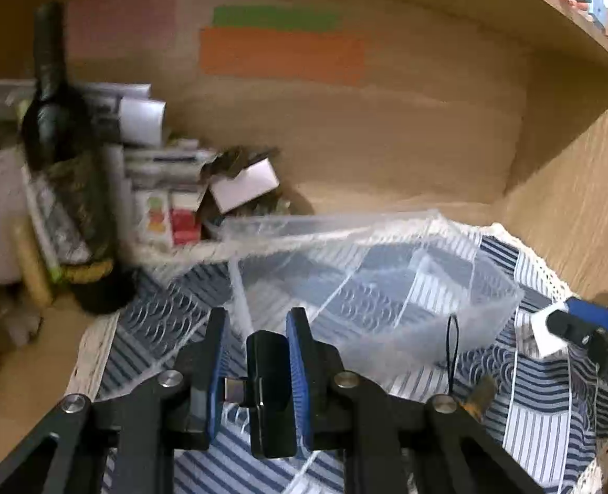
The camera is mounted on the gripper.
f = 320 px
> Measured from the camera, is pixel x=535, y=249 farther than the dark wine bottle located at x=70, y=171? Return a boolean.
true
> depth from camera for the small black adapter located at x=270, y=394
9.8 centimetres or so.
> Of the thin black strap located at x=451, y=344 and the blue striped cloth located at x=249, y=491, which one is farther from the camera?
the thin black strap
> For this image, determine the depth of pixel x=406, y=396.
Somewhere near 24.0 centimetres.
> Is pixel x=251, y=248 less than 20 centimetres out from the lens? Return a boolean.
false
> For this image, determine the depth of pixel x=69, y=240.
Pixel x=69, y=240 sits about 21.5 centimetres away.
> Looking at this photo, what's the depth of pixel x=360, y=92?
The camera is 38.1 centimetres from pixel x=360, y=92.
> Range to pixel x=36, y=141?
Its depth is about 16.9 centimetres.
